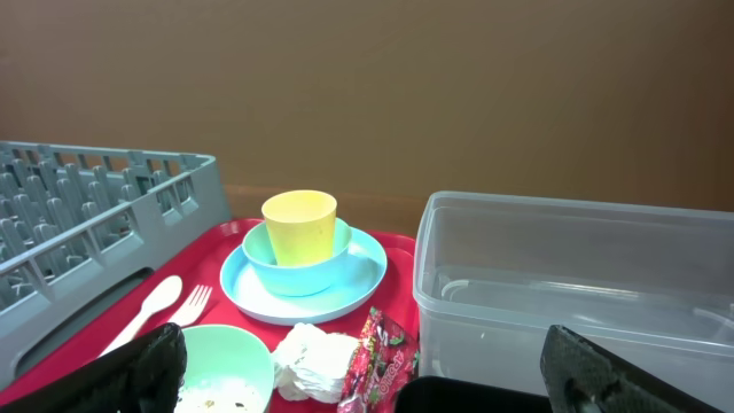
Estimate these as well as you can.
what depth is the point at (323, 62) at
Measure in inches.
22.6
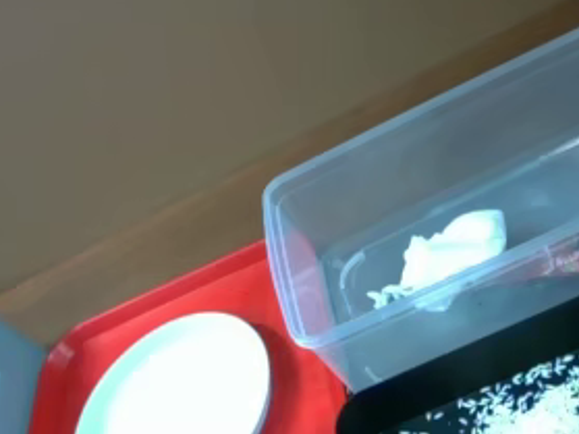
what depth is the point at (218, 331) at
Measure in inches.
23.2
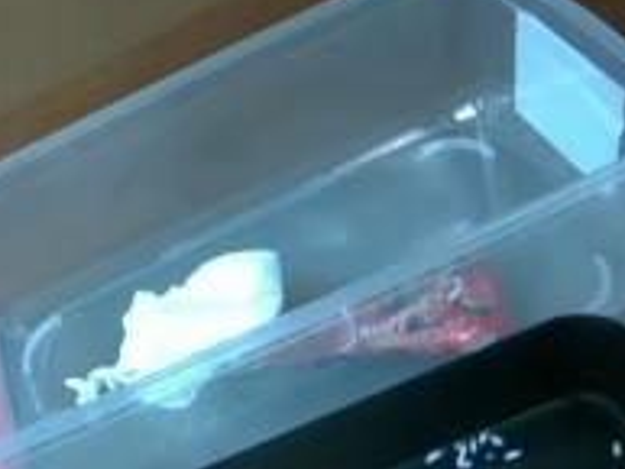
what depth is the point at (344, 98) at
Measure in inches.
22.8
